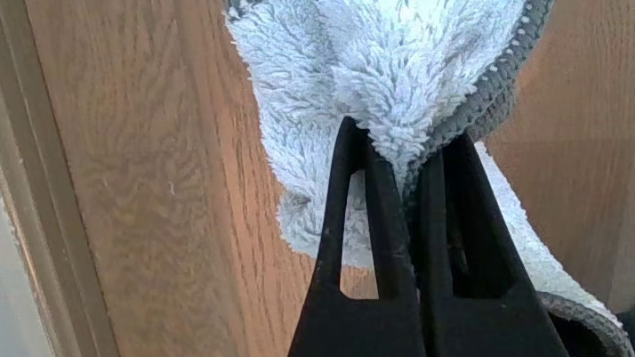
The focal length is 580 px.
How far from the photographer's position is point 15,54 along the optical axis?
44.6 centimetres

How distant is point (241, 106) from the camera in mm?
497

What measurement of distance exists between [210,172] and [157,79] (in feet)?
0.31

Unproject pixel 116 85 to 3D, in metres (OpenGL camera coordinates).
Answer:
(-0.166, 0.078, -0.489)

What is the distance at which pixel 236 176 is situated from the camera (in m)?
0.53

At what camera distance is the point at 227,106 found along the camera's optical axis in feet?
1.63

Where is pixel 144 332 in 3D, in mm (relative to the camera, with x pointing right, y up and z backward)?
(-176, -157, -612)

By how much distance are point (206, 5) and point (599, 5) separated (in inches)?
12.34

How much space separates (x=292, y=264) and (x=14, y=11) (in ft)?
1.04

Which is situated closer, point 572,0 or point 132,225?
point 572,0

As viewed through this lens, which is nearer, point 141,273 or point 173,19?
point 173,19

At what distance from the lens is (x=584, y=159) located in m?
0.51

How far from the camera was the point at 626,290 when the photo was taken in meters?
0.57

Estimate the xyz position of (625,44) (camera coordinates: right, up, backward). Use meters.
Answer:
(0.254, 0.110, -0.456)

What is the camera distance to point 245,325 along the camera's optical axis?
60.6cm

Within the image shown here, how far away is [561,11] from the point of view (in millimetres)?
447

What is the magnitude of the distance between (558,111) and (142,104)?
35.6 cm

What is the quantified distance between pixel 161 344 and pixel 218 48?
12.73 inches

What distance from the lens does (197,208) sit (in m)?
0.54

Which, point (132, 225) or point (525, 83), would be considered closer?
point (525, 83)

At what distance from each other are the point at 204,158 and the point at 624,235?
399 mm
